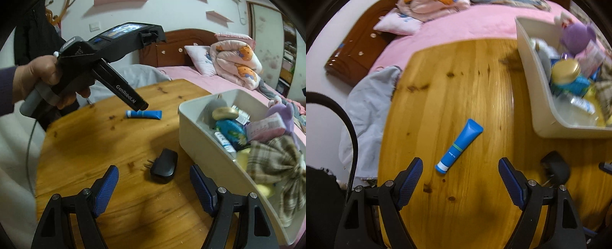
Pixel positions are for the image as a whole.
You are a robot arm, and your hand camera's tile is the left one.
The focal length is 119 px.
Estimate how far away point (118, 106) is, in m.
0.37
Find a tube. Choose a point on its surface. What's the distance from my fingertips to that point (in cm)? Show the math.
Where the fingertips would meet: pixel (155, 167), depth ≈ 12.9 cm
Tube: pixel (143, 114), depth ≈ 30.8 cm
Forward = object depth - fingertip depth = 30.8 - 12.9 = 17.9 cm
Right of the fingertips ≈ -2.9 cm
Down from the fingertips ≈ -8.9 cm
Distance = √(forward² + right² + down²) = √(17.9² + (-2.9)² + (-8.9)²) = 20.2 cm
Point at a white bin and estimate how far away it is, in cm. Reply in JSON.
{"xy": [199, 133], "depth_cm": 16.5}
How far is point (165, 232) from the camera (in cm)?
13.0
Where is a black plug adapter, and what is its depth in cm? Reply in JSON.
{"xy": [164, 166], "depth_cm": 19.1}
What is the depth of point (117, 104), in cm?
38.1
